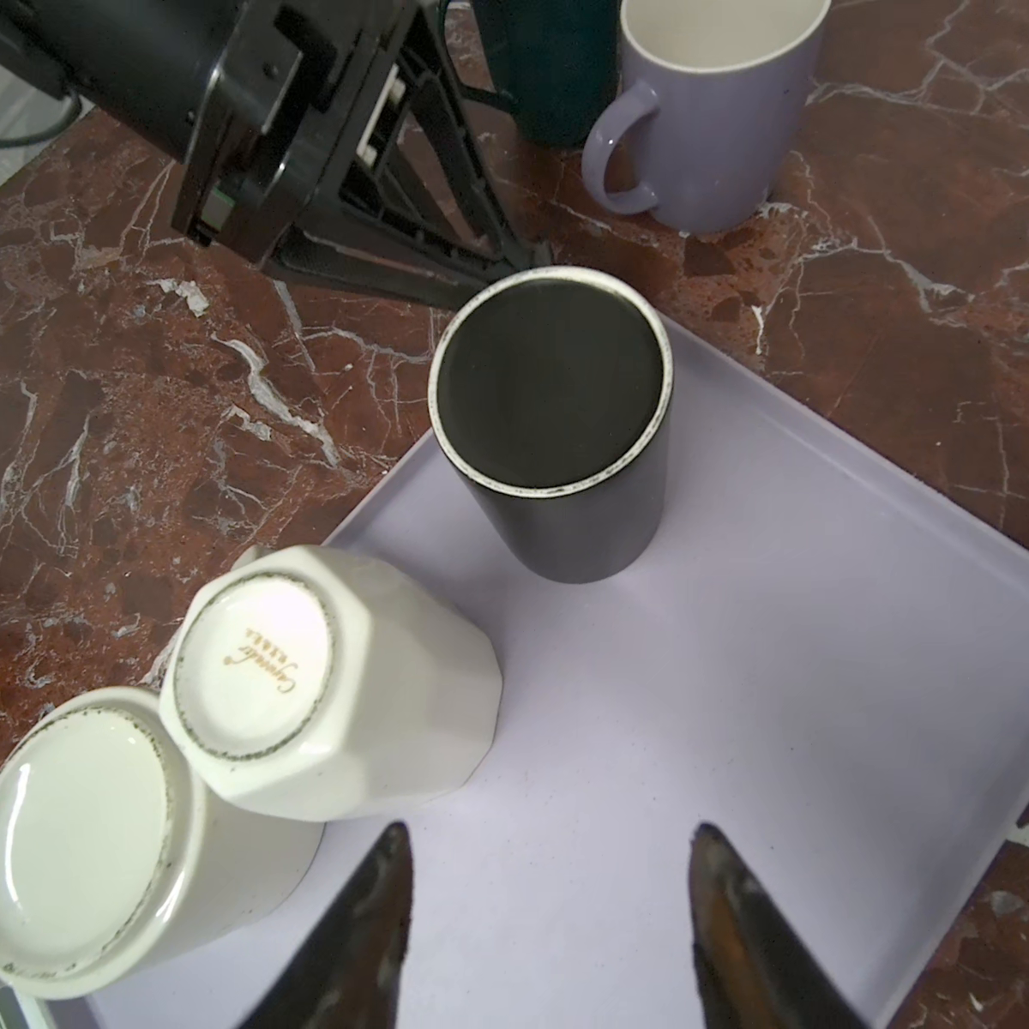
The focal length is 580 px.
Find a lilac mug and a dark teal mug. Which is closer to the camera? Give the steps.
Lilac mug: pixel (704, 112), depth ≈ 24.8 cm
Dark teal mug: pixel (550, 40), depth ≈ 28.7 cm
Comparison: 24.8 < 28.7
Closer to the camera: lilac mug
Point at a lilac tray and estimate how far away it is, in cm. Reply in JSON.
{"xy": [824, 680], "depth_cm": 23.1}
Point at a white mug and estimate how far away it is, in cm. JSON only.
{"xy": [115, 866], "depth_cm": 17.2}
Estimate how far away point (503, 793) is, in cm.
23.7
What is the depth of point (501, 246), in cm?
20.3
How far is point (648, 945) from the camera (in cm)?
21.3
